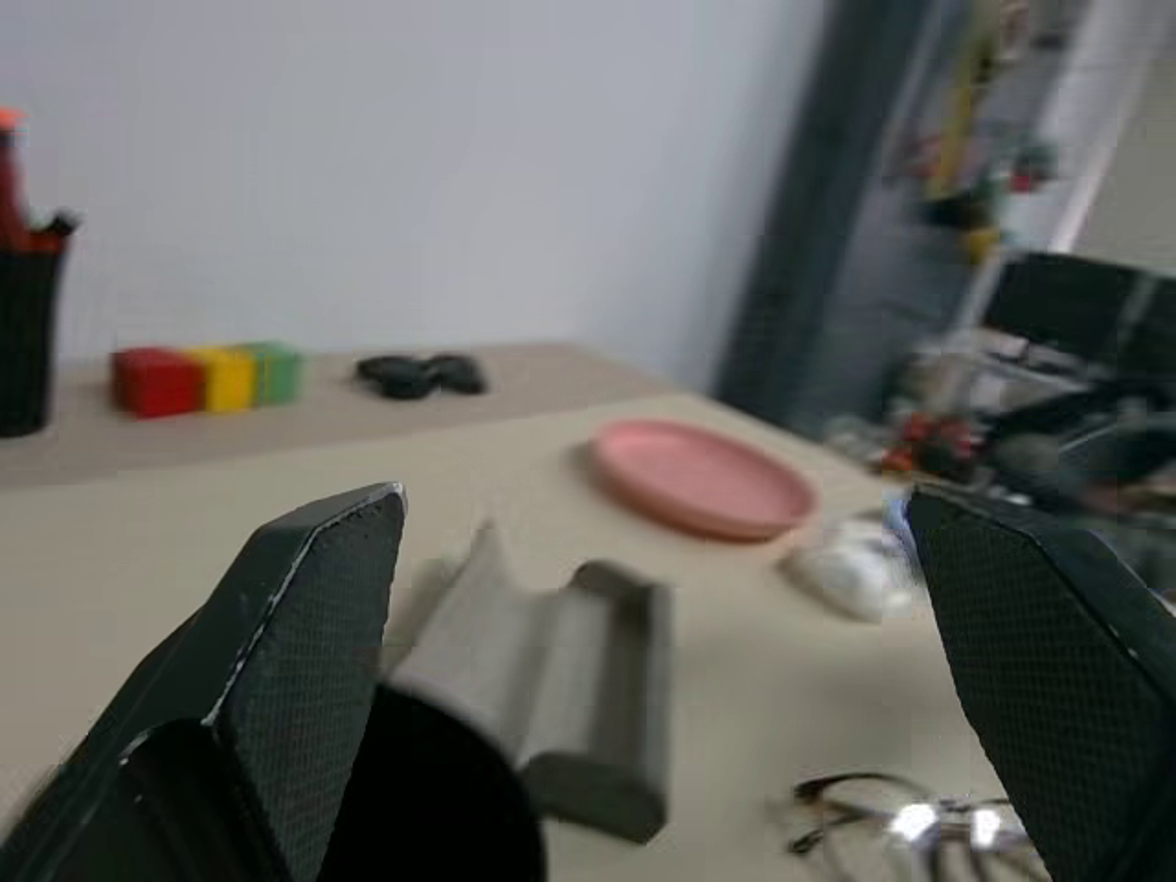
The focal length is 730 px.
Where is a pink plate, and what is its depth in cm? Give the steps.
Location: (688, 476)
Edge pixels: (593, 445), (808, 517)
Size in the image = √((808 − 593)² + (517 − 445)²) = 227 px
True size ≈ 18.5 cm
Distance from the camera = focal length × true size / size in the image = 730 × 18.5 / 227 = 59.5 cm
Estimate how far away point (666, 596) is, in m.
0.389
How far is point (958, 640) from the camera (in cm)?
8.9
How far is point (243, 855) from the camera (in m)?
0.061
